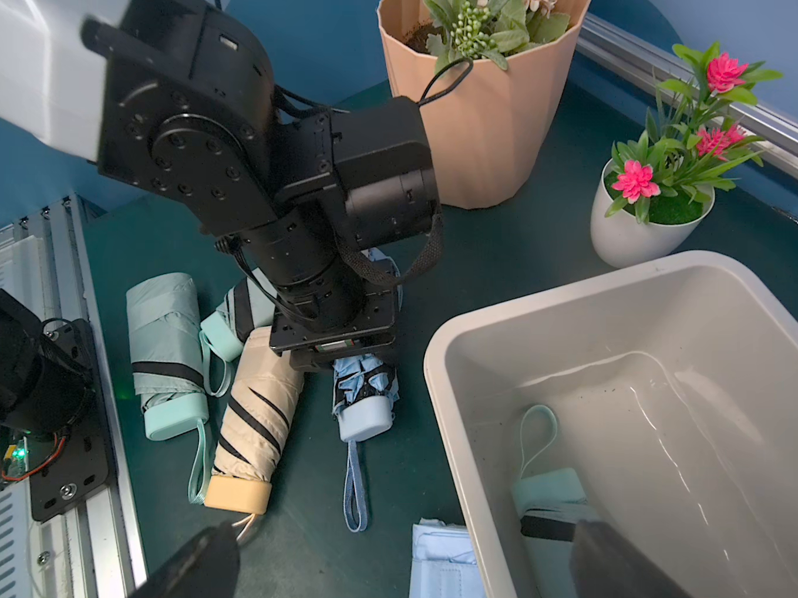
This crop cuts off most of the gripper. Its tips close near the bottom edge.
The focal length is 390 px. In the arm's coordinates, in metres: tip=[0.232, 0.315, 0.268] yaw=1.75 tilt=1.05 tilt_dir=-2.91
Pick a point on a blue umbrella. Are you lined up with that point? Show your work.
Blue umbrella: pixel (364, 410)
Where the gripper would land if it went straight down: (431, 594)
Offset right in the picture ~ -0.052 m
Offset up in the picture ~ 0.125 m
Picture right, in the arm's axes = (cos(yaw), sin(yaw)) = (cos(1.75), sin(1.75)) = (-0.178, 0.984)
Picture up, in the arm's axes = (-sin(yaw), cos(yaw)) = (-0.984, -0.178)
Move = offset right * picture right + offset up * picture up = -0.052 * (-0.178, 0.984) + 0.125 * (-0.984, -0.178) = (-0.114, -0.073) m
New position = tip + move = (0.232, 0.315) + (-0.114, -0.073) = (0.118, 0.242) m
Length of the move = sqrt((-0.114)**2 + (-0.073)**2) = 0.135 m
Lined up (within 0.02 m)? 0.135 >= 0.02, so no
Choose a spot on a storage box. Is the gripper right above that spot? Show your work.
Storage box: pixel (566, 291)
Where the gripper would land if it went straight down: (431, 594)
Offset right in the picture ~ 0.098 m
Offset up in the picture ~ 0.158 m
Picture right, in the arm's axes = (cos(yaw), sin(yaw)) = (cos(1.75), sin(1.75)) = (-0.178, 0.984)
Picture up, in the arm's axes = (-sin(yaw), cos(yaw)) = (-0.984, -0.178)
Move = offset right * picture right + offset up * picture up = 0.098 * (-0.178, 0.984) + 0.158 * (-0.984, -0.178) = (-0.173, 0.068) m
New position = tip + move = (0.232, 0.315) + (-0.173, 0.068) = (0.059, 0.383) m
Length of the move = sqrt((-0.173)**2 + 0.068**2) = 0.186 m
Lined up (within 0.02 m)? 0.186 >= 0.02, so no
